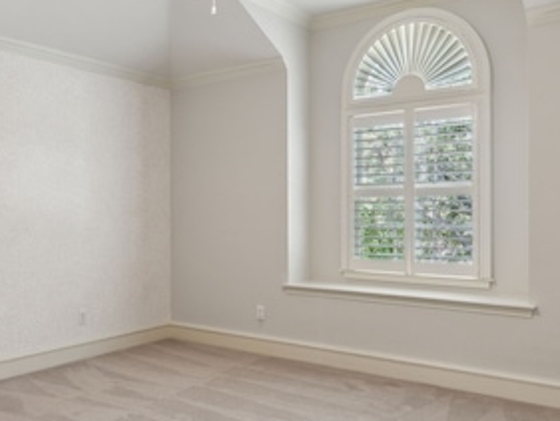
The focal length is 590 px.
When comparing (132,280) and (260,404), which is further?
(132,280)

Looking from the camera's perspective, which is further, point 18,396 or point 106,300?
point 106,300

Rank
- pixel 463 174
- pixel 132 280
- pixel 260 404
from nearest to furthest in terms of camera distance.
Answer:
1. pixel 260 404
2. pixel 463 174
3. pixel 132 280

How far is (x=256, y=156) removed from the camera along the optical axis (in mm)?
5106

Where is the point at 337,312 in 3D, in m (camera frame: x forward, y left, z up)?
(4.65, -0.45, -0.80)

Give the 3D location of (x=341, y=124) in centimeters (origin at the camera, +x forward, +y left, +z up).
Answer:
(497, -52, 73)

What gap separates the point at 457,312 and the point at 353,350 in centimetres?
89

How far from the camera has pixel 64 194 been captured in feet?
15.5

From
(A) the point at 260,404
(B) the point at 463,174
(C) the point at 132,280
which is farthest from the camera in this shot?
(C) the point at 132,280

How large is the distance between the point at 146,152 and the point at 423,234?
8.58ft

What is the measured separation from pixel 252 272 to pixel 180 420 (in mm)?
1824

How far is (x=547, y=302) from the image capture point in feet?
12.4

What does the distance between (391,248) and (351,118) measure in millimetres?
1131

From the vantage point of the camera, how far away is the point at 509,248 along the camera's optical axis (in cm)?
427

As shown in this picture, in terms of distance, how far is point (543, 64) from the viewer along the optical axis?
3810 millimetres

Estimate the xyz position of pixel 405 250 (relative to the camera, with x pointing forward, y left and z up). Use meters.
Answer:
(4.68, -0.99, -0.32)

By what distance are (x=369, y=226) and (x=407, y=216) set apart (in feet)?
1.14

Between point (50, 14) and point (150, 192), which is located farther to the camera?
point (150, 192)

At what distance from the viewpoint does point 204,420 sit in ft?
11.4

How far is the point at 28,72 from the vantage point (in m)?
4.48

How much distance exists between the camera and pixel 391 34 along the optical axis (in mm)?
4785

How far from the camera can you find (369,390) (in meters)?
4.06

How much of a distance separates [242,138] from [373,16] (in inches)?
59.1
